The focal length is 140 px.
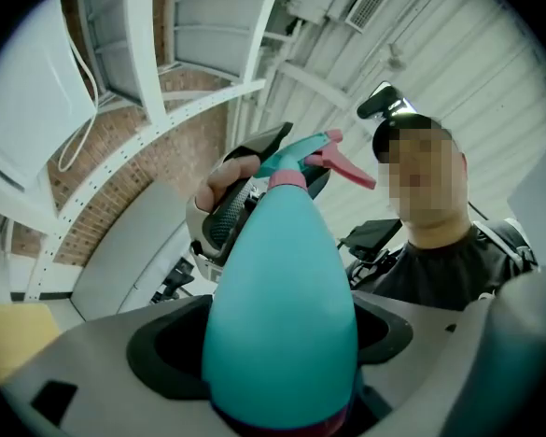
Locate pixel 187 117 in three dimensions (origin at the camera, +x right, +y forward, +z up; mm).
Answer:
(-296, 387, 354)

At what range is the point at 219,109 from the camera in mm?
1292

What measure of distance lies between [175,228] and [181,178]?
80.9cm

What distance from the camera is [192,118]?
1.079 metres

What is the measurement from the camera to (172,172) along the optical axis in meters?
1.296

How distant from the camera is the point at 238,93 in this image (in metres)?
0.510

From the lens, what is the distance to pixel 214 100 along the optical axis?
434 mm

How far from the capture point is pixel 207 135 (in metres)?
1.430

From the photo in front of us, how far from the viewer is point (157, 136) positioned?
33.6 cm

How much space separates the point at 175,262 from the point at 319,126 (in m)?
2.205

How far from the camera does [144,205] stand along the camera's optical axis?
0.952 meters

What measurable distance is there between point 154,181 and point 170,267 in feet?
2.846

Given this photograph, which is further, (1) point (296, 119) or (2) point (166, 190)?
(1) point (296, 119)

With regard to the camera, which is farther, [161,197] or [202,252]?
[161,197]

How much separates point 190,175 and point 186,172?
108 mm

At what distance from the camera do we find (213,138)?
154.8 centimetres

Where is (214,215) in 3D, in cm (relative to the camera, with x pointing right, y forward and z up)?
(-4.6, 10.5, 0.3)

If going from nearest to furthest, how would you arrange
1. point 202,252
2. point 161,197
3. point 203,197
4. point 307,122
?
point 203,197
point 202,252
point 161,197
point 307,122

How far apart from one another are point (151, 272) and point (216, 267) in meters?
1.245

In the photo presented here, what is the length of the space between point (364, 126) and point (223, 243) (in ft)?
4.942

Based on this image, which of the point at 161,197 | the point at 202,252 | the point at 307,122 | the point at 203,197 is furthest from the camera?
the point at 307,122

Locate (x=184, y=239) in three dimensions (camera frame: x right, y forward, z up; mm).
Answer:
(-817, 1168, -189)

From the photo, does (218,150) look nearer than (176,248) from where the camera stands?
No
